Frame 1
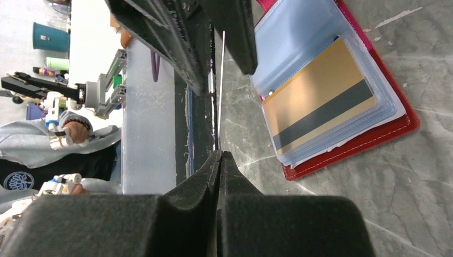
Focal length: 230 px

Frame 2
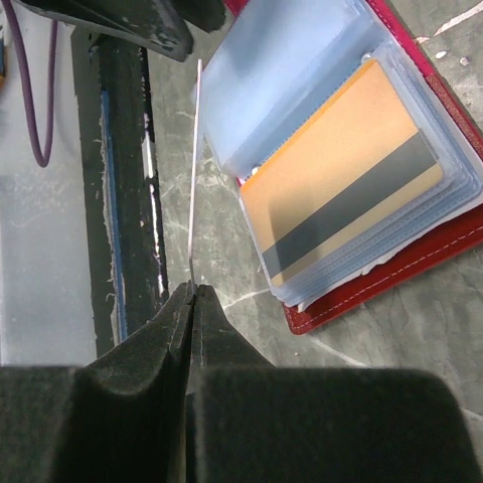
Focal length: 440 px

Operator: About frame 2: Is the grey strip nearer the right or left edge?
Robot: Right.
